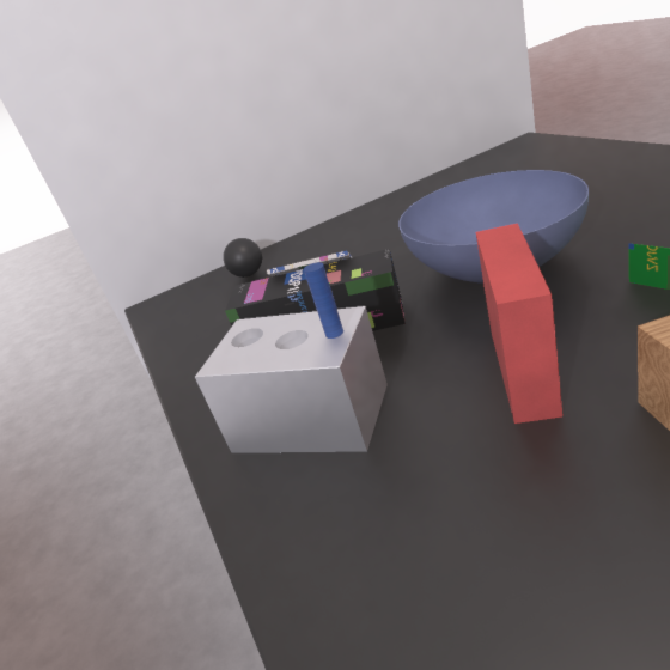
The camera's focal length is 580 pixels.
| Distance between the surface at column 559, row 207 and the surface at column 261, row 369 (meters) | 0.32 |
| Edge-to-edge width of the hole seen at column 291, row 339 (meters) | 0.02 |
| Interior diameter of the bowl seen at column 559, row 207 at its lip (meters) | 0.15 |
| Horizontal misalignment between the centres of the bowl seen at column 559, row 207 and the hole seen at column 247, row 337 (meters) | 0.24 |
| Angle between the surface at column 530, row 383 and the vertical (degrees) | 0 |
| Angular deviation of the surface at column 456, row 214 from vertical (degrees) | 34 |
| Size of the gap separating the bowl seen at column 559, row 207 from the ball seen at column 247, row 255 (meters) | 0.18 |
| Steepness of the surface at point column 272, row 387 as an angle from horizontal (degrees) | 90 |
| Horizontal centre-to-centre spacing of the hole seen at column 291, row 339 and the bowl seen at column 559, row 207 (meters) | 0.23 |
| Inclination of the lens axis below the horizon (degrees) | 29 |
